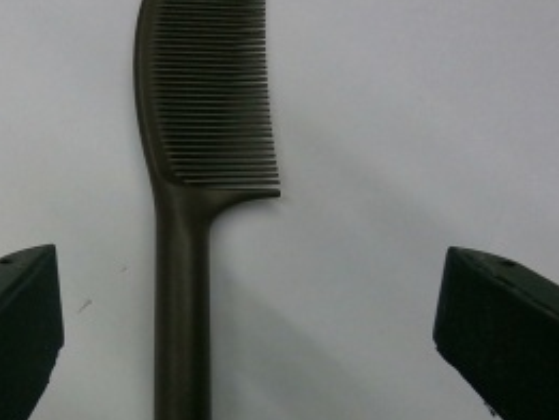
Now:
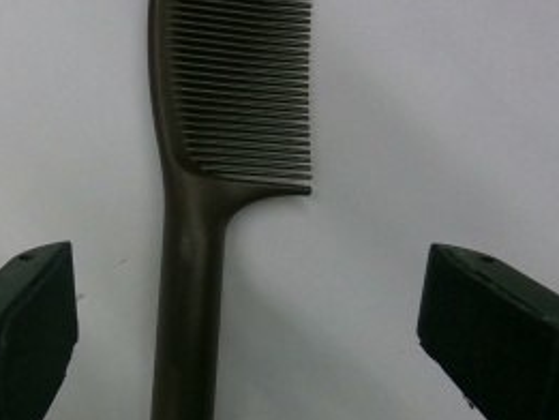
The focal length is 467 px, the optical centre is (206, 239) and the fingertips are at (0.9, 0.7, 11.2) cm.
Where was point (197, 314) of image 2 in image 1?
[188, 314]
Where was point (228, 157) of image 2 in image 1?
[203, 164]
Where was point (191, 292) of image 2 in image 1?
[181, 294]
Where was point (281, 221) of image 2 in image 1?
[257, 222]
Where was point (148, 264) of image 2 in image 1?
[144, 269]
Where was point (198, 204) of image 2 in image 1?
[182, 209]
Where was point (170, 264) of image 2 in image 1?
[161, 269]
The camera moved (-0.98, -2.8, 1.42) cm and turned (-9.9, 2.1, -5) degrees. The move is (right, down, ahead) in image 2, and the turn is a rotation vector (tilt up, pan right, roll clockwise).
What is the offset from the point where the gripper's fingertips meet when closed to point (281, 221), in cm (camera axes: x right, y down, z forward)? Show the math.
Match in image 1: (257, 222)
Lens distortion: small
Without the rotation = (257, 222) rotated by (9.9, -2.1, 5) degrees = (245, 144)
Disparity in y = 144 - 221 = -77 px
Pixels from centre = 144 - 239 = -95 px
Depth = (focal length * move down - pixels from centre * move ahead) / disparity = (467 * (-2.8) - (-95) * 1.42) / (-77) = (-1307.6 - (-134.9)) / (-77) = -1172.7 / (-77) = 15.2 cm
Right of the camera = (x - centre x) * depth / focal length = (281 - 206) * 15.2 / 467 = 2.4 cm
Down from the camera = (y - centre y) * depth / focal length = (221 - 239) * 15.2 / 467 = -0.6 cm
From the fingertips = (right, down, depth) - fingertips = (2.4, -0.6, 15.2) - (0.9, 0.7, 11.2) = (1.5, -1.3, 4.0) cm
Would closing now pinch that exact spot? no
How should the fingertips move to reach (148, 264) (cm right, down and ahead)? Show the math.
Match in image 1: (144, 269)
Lens distortion: small
Without the rotation = (144, 269) rotated by (9.9, -2.1, 5) degrees = (127, 182)
Disparity in y = 182 - 264 = -82 px
Pixels from centre = 182 - 239 = -57 px
Depth = (focal length * move down - pixels from centre * move ahead) / disparity = (467 * (-2.8) - (-57) * 1.42) / (-82) = (-1307.6 - (-80.94)) / (-82) = -1226.66 / (-82) = 15.0 cm
Right of the camera = (x - centre x) * depth / focal length = (148 - 206) * 15.0 / 467 = -1.9 cm
Down from the camera = (y - centre y) * depth / focal length = (264 - 239) * 15.0 / 467 = 0.8 cm
From the fingertips = (right, down, depth) - fingertips = (-1.9, 0.8, 15.0) - (0.9, 0.7, 11.2) = (-2.8, 0.1, 3.8) cm
Would closing now pinch that exact spot? no
